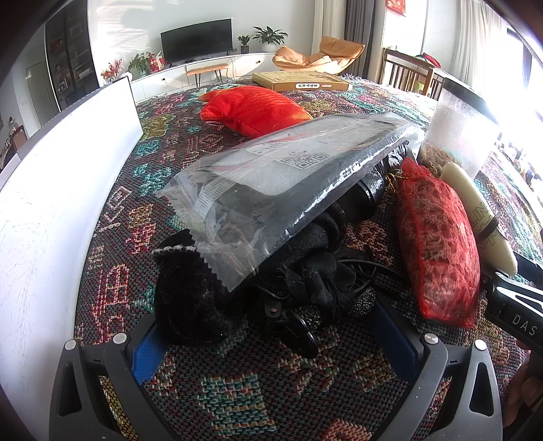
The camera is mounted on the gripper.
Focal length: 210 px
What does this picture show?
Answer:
A gripper's black fingers reach toward a cluttered pile of black, red and plastic-wrapped items on a colourful patterned cloth, with a living room behind.
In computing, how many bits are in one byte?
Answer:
Eight bits
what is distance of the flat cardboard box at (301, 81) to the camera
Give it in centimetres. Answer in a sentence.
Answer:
The camera is separated from the flat cardboard box at (301, 81) by 33.2 centimetres.
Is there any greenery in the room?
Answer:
Yes, there are green plants in the background.
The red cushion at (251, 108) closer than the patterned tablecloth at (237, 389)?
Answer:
No
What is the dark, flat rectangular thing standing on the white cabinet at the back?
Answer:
It is a television or monitor screen.
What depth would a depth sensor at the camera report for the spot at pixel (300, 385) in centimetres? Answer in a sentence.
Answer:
The z-distance from the camera to the spot at pixel (300, 385) is 8.5 centimetres.
